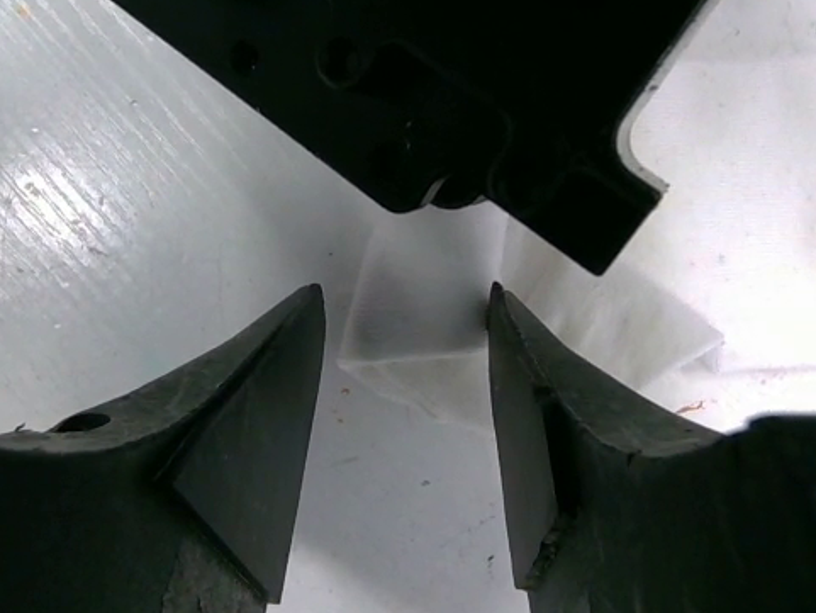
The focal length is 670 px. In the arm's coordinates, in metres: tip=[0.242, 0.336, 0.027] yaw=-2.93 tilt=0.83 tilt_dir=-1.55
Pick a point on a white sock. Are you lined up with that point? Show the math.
White sock: at (418, 325)
Spot straight below the gripper: (392, 292)
Gap right in the picture ~ 0.006 m
Gap up in the picture ~ -0.009 m
Picture right, in the arm's axes = (cos(yaw), sin(yaw)) = (cos(-2.93), sin(-2.93)) = (-0.978, -0.210)
Picture up, in the arm's axes = (-sin(yaw), cos(yaw)) = (0.210, -0.978)
Move = gap right * picture right + gap up * picture up = 0.006 * (-0.978, -0.210) + (-0.009) * (0.210, -0.978) = (-0.008, 0.008) m
New position = tip + move = (0.242, 0.336) + (-0.008, 0.008) = (0.234, 0.344) m
Length of the move = sqrt((-0.008)**2 + 0.008**2) = 0.011 m
Lined up (within 0.02 m)? 0.011 < 0.02, so yes
